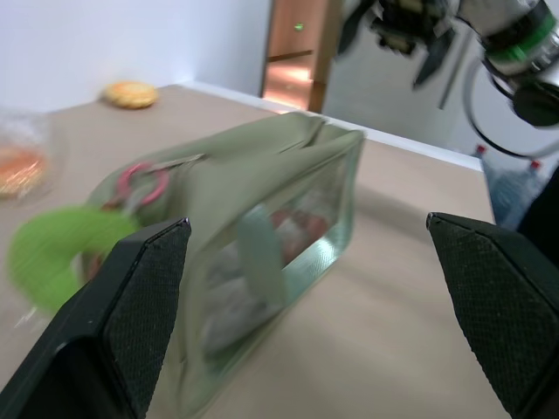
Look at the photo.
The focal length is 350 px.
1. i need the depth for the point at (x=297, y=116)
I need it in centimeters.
Approximately 31.5 cm.
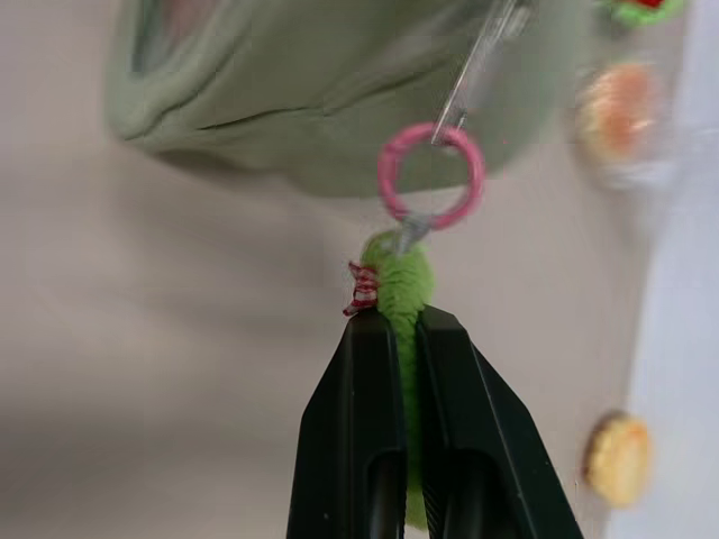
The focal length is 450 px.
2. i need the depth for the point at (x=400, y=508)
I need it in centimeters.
Approximately 6.2 cm.
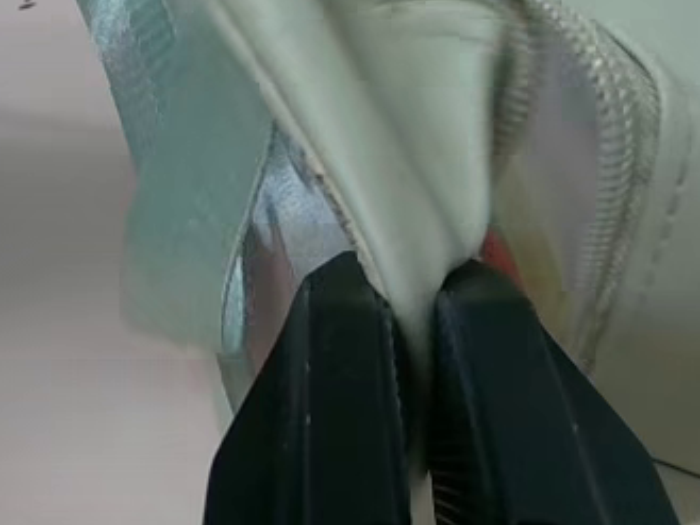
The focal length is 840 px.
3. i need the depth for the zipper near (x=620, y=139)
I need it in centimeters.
Approximately 9.2 cm.
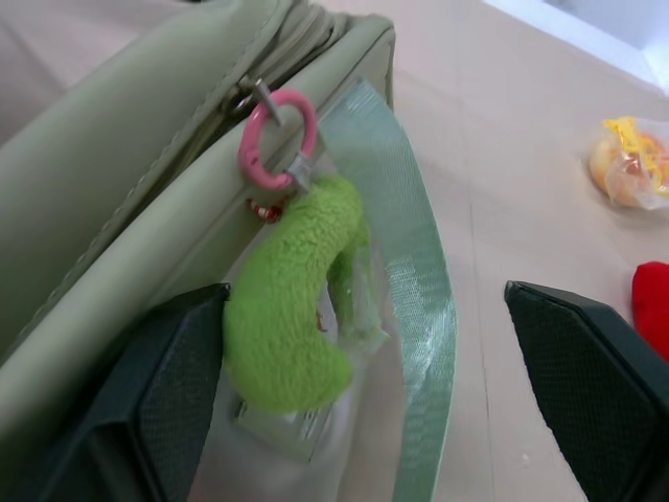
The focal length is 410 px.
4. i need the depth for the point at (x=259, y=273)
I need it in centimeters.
Approximately 8.9 cm.
